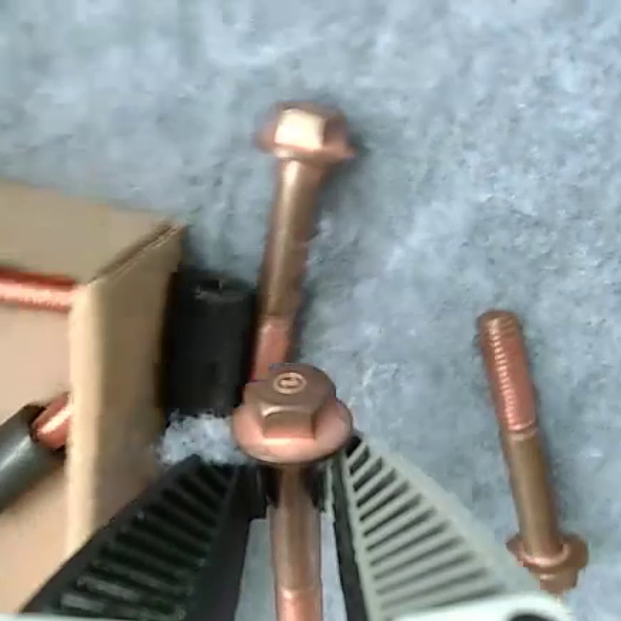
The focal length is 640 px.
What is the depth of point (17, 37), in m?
0.13
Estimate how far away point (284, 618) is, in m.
0.14
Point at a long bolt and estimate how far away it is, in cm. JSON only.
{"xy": [292, 227], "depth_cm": 13.0}
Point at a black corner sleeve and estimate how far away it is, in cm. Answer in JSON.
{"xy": [206, 340], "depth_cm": 13.8}
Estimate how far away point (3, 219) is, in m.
0.12
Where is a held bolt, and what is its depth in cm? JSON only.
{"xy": [292, 413], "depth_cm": 11.0}
